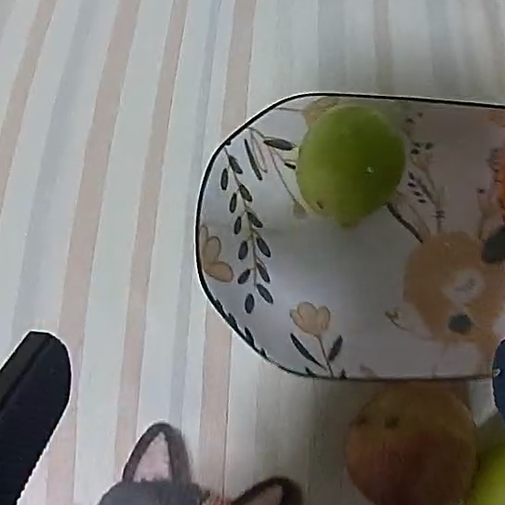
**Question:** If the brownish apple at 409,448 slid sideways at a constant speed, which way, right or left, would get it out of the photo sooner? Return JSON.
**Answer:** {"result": "right"}

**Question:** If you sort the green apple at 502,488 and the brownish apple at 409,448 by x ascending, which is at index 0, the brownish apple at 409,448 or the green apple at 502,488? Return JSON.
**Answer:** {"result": "the brownish apple"}

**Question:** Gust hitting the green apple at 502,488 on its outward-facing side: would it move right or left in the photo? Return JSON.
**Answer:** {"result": "left"}

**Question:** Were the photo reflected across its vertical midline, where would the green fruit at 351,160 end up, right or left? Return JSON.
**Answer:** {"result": "left"}

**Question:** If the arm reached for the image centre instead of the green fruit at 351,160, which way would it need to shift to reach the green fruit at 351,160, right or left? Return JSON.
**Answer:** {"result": "right"}

